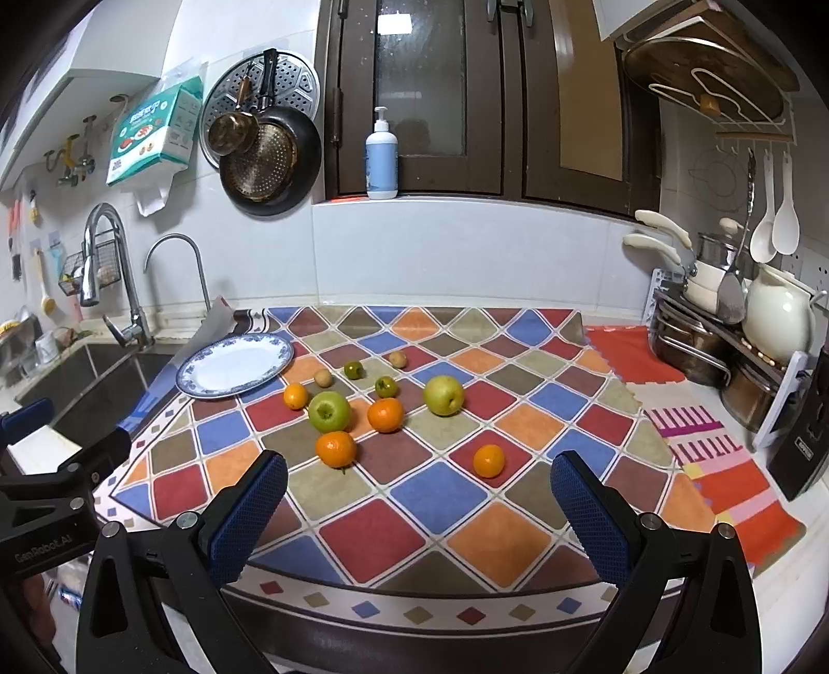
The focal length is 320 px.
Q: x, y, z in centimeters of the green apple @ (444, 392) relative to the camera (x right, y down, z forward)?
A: 3.0, 4.0, 36.5
